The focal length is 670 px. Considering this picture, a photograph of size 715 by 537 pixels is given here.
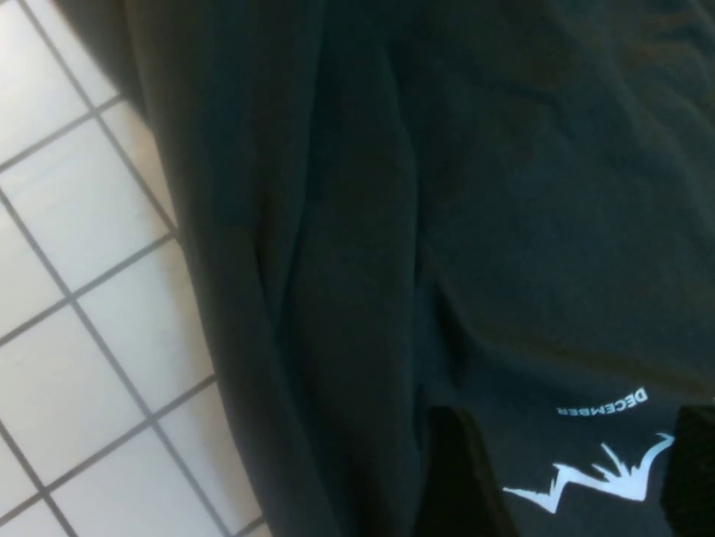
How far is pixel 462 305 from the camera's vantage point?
234 mm

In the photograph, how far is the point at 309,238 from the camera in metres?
0.225

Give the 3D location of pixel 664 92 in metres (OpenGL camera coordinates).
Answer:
(0.116, 0.066, -0.262)

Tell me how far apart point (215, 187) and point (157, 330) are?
2.03 inches

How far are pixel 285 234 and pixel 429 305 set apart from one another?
0.055 m

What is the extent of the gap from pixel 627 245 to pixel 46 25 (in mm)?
218

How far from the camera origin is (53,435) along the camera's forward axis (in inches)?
8.44

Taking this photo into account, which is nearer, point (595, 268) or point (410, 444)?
point (410, 444)

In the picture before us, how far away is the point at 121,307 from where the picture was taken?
22.2 cm

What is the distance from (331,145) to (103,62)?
82 mm

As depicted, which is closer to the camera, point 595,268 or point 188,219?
point 188,219

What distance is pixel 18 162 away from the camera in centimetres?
22.0

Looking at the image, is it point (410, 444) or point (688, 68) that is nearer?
point (410, 444)

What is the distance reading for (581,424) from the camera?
0.779 ft

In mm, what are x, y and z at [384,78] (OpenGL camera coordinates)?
(9, 66, -239)

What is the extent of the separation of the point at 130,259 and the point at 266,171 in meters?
0.054

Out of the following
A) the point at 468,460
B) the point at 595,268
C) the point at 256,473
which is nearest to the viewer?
the point at 468,460

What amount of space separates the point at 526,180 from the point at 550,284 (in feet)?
0.127

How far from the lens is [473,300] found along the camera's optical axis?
23.6 cm

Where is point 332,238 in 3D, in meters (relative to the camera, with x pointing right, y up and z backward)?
(-0.008, 0.010, -0.226)

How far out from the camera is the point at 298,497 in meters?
0.211

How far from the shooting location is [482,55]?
250 millimetres

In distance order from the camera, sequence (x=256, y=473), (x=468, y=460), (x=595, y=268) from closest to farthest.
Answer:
(x=468, y=460), (x=256, y=473), (x=595, y=268)
